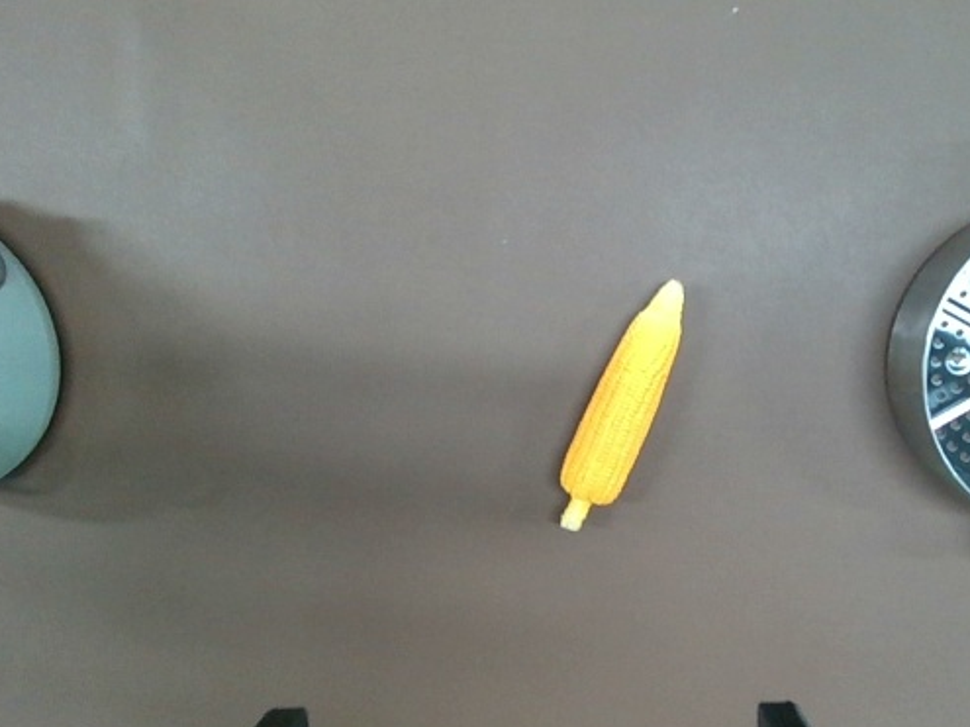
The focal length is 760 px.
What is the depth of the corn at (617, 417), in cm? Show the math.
Physical span ≈ 21.0 cm
Endpoints: (568, 527), (679, 283)
Span in pixels = √((679 - 568)² + (527 - 283)²) = 268 px
Distance from the camera = focal length · physical span / span in pixels = 760 · 21.0 / 268 = 59.6 cm
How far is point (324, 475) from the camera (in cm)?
63.6
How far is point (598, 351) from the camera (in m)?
0.599
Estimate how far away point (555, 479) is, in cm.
62.4
